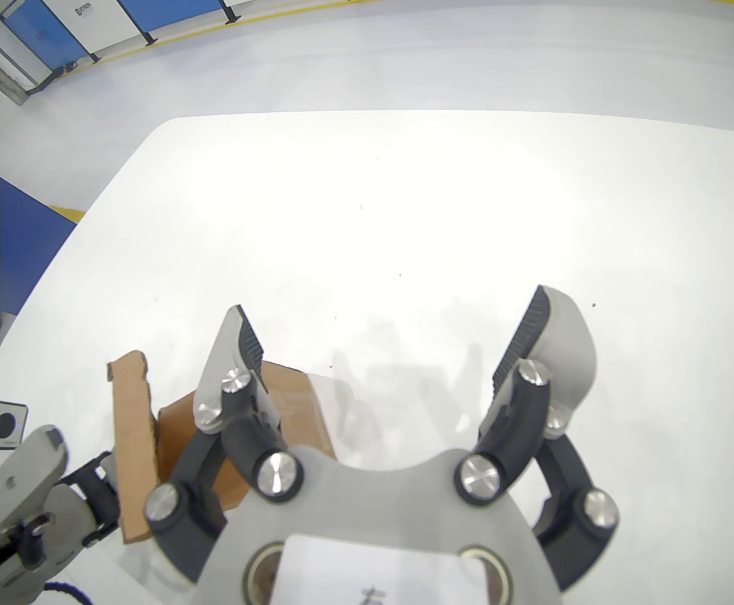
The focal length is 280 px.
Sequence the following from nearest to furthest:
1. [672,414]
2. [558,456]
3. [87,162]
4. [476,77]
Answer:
[558,456], [672,414], [476,77], [87,162]

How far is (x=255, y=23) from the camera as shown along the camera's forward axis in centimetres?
248.7

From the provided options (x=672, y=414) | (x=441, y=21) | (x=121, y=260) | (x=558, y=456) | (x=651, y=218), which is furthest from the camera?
(x=441, y=21)

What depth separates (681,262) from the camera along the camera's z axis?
0.757 feet

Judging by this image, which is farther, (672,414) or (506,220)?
(506,220)

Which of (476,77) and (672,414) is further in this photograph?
(476,77)

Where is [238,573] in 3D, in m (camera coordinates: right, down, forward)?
(-0.024, 0.050, 0.044)

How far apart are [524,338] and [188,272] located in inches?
15.01

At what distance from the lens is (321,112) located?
424 millimetres

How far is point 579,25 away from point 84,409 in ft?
8.418

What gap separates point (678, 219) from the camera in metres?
0.247

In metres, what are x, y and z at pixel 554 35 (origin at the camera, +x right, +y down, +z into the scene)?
(1.018, -1.462, 1.478)

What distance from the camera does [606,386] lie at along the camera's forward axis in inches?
8.05

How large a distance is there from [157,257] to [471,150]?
434mm

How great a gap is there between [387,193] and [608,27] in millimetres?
2209

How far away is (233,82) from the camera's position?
1987mm

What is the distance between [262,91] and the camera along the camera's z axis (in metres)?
1.826

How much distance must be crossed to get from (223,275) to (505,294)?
1.018 feet

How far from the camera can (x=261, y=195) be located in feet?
1.221

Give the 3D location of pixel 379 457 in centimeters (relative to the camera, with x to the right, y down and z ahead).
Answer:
(0.4, 13.0, 21.3)

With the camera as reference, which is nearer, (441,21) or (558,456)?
(558,456)

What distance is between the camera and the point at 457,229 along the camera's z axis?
0.289 m

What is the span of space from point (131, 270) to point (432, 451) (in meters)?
0.441
